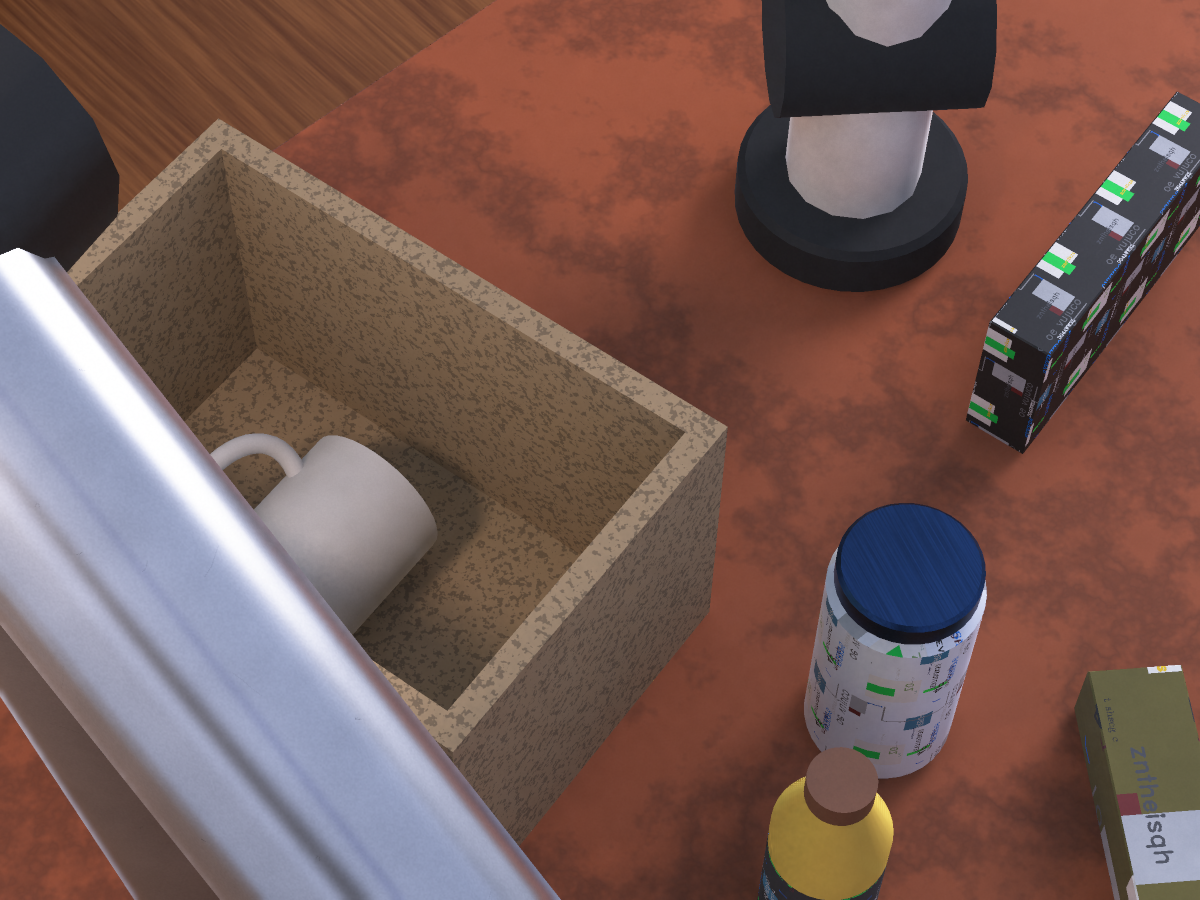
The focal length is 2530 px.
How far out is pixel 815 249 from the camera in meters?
1.358

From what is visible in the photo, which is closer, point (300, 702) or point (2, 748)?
point (300, 702)

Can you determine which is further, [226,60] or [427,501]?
[226,60]

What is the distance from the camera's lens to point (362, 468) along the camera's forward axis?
122.4cm

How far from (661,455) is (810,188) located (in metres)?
0.262

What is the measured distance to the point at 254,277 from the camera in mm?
1294

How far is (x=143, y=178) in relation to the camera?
7.361 ft

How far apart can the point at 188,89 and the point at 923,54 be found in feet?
3.895

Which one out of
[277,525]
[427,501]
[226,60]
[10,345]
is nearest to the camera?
[10,345]

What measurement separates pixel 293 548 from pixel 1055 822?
15.28 inches

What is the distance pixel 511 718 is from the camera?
1087 mm

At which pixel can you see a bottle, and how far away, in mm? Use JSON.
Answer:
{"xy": [828, 833], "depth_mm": 1061}

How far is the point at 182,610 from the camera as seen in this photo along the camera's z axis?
2.090 ft

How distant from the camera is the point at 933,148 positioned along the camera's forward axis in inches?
54.89

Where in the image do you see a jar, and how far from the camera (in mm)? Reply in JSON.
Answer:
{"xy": [895, 636], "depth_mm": 1107}

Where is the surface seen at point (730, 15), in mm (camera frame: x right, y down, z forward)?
(77, -257, 1492)

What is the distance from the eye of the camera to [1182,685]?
121.0cm

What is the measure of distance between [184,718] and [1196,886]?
2.144 ft

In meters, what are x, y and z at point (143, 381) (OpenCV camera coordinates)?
(-0.119, -0.018, 0.661)
